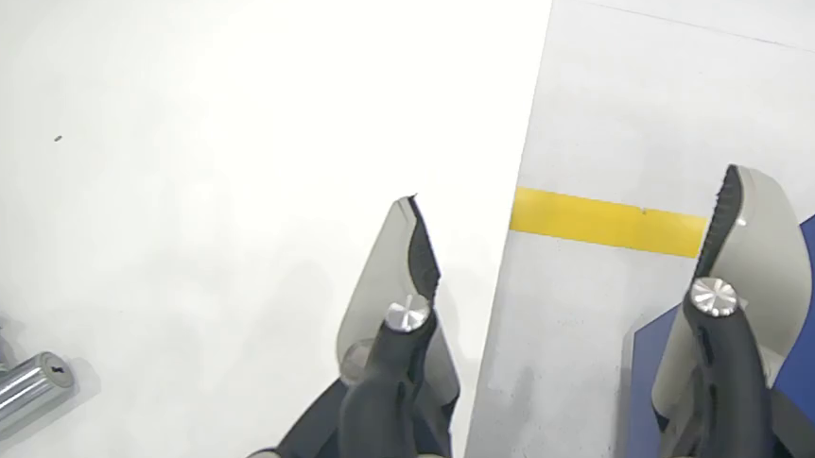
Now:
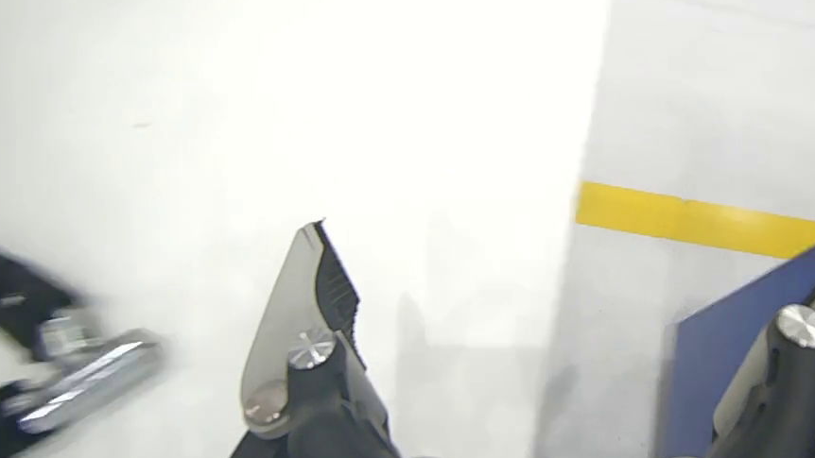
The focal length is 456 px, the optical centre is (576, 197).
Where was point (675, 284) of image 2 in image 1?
[634, 293]
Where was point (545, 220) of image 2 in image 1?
[482, 231]
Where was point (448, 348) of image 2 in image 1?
hidden
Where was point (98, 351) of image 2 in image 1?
[3, 377]
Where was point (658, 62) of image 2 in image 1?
[616, 73]
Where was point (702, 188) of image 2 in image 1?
[660, 197]
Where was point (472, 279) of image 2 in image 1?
hidden
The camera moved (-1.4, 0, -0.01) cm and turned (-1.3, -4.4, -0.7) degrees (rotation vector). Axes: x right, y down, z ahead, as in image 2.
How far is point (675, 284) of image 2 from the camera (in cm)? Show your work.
In image 1: (634, 293)
Lens distortion: small
With the camera's turn undone = (634, 293) rotated by (1.3, 4.4, 0.7) degrees = (669, 284)
Disparity in x = 669 − 675 = -6 px, too small to triangulate
Depth ≈ 89.9 cm
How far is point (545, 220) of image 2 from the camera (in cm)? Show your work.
In image 1: (482, 231)
Lens distortion: small
With the camera's turn undone = (482, 231) rotated by (1.3, 4.4, 0.7) degrees = (518, 219)
Disparity in x = 518 − 545 = -27 px
Pixels from centre = 518 − 576 = -58 px
Depth = (focal length × move right − pixels from centre × move ahead) / disparity = (456 × (-1.4) − (-58) × (-0.01)) / (-27) = (-638.4 − 0.58) / (-27) = -638.98 / (-27) = 23.7 cm
